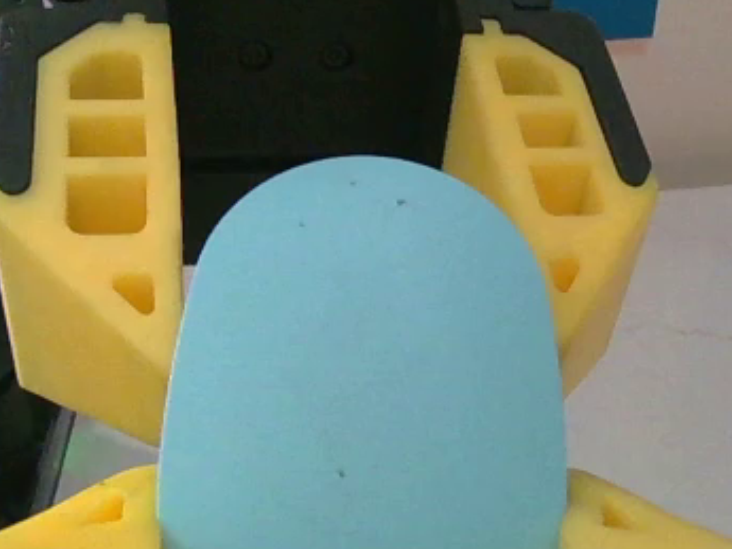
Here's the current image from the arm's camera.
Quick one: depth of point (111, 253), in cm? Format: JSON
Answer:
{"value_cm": 10.5}
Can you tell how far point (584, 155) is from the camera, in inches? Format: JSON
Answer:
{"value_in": 5.0}
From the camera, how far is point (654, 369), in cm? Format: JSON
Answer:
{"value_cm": 59.1}
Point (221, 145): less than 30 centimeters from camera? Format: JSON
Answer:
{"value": true}
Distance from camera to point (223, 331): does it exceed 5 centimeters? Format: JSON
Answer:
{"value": true}
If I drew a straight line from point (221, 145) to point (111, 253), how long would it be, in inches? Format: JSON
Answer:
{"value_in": 2.7}
